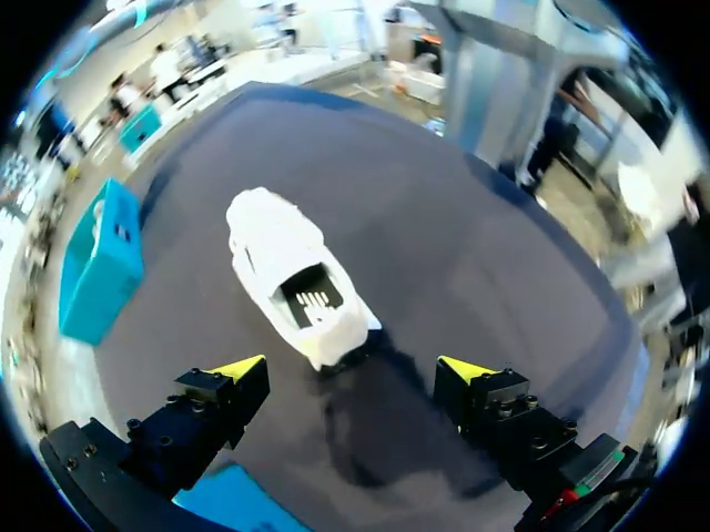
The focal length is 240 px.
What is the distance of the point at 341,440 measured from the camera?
0.744 ft

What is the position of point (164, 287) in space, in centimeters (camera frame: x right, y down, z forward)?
(-34.9, 3.0, 33.2)

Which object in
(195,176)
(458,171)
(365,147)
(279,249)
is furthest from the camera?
(195,176)

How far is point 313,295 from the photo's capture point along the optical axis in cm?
25.9

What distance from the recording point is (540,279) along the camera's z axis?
0.273 metres

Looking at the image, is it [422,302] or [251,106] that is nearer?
[422,302]

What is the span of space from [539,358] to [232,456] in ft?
1.472

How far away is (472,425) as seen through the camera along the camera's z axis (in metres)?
0.064

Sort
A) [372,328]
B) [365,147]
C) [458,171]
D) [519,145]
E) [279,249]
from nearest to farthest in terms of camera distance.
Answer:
[279,249]
[372,328]
[458,171]
[365,147]
[519,145]

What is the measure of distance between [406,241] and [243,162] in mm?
384

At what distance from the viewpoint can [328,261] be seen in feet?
0.733

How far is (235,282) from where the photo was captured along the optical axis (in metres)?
0.320

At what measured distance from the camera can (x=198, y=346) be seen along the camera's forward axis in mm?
286

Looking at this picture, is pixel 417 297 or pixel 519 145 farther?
pixel 519 145

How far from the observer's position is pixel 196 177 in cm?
44.0

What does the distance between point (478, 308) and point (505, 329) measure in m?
0.050

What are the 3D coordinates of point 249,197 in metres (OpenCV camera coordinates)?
(-0.129, -0.092, 0.262)

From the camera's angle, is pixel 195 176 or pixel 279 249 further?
pixel 195 176

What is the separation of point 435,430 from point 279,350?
8.62 inches

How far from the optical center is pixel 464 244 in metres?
0.307

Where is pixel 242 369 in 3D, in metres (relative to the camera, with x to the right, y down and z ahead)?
(-0.051, 0.045, 0.092)

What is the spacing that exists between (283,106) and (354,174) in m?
0.379

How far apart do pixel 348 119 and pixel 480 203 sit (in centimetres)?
33.8
